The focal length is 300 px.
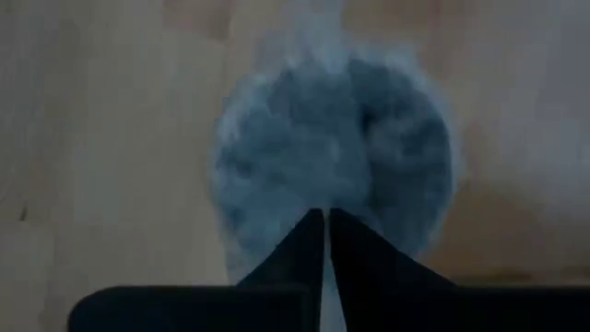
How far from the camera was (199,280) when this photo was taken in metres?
0.221

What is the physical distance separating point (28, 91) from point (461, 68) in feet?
0.958

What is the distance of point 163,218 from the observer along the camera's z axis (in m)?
0.212

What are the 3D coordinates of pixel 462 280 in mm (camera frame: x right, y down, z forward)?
(131, 89, 234)

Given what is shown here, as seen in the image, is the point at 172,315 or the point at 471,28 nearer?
the point at 172,315

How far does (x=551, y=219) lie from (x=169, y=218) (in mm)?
290

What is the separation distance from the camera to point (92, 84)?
0.641 feet

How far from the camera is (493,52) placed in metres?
0.208

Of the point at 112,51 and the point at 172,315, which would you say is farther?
the point at 112,51

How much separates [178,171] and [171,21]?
0.321ft

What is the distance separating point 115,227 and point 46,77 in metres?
0.108

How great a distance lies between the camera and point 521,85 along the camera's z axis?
21.3 cm

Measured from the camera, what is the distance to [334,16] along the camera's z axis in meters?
0.198

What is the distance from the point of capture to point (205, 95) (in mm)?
201

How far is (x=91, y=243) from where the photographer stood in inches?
8.35

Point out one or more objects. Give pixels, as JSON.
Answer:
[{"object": "wrapped mug", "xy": [336, 161]}]

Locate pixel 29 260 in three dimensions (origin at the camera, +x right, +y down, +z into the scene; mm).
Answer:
(-190, 66, 211)

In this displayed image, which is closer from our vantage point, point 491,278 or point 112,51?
point 112,51
